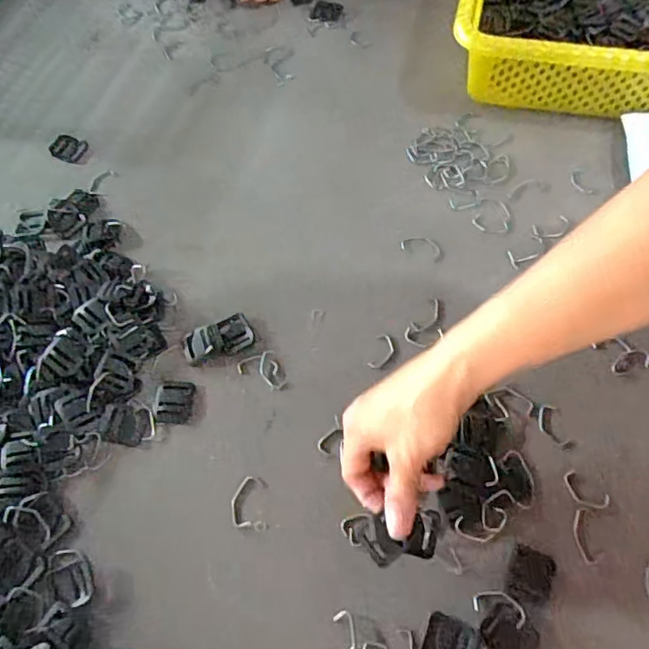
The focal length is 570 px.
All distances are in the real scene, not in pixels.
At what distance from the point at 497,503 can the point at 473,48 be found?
0.410 m

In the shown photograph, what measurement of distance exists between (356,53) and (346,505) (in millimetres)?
504

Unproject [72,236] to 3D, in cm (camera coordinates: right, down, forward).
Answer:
(-24.2, -8.5, 54.7)

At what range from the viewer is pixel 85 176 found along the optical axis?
58.2 centimetres

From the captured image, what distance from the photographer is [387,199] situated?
563 mm

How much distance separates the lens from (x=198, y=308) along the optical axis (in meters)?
0.504

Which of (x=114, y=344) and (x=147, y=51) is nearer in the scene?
(x=114, y=344)

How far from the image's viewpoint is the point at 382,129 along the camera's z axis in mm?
608

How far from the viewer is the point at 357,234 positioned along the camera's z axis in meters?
0.544

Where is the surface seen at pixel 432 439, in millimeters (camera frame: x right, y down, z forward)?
(64, 68, 337)

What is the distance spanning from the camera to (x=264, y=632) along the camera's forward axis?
0.388 metres

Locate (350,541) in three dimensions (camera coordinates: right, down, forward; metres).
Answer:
(0.018, 0.156, 0.410)

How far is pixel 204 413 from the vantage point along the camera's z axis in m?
0.463

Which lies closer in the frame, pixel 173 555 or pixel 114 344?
pixel 173 555

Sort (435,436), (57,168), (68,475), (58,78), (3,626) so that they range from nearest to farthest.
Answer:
(435,436) < (3,626) < (68,475) < (57,168) < (58,78)

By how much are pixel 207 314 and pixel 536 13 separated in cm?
51.5

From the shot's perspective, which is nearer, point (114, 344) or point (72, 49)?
point (114, 344)

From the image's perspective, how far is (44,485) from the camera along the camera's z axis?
0.435 meters

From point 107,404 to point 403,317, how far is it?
0.255 m

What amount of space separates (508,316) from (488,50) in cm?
34.5

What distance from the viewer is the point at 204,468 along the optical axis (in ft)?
1.455

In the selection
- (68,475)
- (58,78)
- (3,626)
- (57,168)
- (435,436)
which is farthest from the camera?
(58,78)

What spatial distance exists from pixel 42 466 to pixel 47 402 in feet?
0.167
